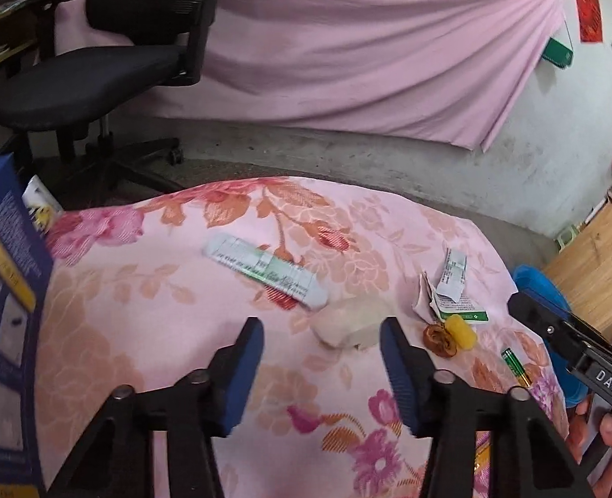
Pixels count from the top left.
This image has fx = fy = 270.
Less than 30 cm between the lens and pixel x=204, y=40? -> no
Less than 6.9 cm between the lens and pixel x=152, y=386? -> no
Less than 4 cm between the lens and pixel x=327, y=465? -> no
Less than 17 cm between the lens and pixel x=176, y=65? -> no
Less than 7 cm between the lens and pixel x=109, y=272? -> no
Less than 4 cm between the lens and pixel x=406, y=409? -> no
